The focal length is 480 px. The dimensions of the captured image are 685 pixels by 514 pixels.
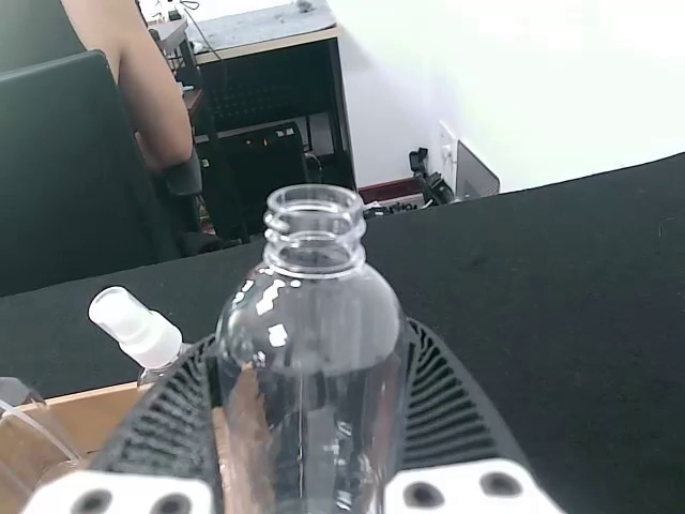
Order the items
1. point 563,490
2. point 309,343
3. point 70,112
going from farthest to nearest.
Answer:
point 70,112 → point 563,490 → point 309,343

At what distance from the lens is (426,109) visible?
1.530 metres

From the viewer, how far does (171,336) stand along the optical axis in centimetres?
20.7

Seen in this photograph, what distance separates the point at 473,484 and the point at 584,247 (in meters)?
0.346

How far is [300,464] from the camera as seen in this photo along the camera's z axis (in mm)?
111

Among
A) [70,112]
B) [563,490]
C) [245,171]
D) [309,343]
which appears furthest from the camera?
[245,171]

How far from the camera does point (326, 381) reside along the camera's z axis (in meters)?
0.103

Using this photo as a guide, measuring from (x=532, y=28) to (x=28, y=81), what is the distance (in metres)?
0.747

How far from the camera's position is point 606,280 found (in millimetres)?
346

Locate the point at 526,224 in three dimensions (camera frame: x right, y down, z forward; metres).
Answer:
(0.159, -0.025, 0.407)

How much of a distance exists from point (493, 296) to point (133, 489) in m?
0.316

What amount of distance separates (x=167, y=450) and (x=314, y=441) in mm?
34

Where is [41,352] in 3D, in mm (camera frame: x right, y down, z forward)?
(-242, 81, 402)

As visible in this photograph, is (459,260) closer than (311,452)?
No

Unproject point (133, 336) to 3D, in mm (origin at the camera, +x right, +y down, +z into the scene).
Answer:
(-80, 33, 192)

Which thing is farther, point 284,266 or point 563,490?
point 563,490

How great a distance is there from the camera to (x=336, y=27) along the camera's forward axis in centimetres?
138.5

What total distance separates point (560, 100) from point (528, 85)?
0.104m

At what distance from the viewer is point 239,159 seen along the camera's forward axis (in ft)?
4.620

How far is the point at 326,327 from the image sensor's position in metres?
0.103

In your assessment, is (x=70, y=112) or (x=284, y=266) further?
(x=70, y=112)

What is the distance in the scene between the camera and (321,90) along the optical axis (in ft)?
5.114

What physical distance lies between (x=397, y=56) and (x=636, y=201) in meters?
1.173
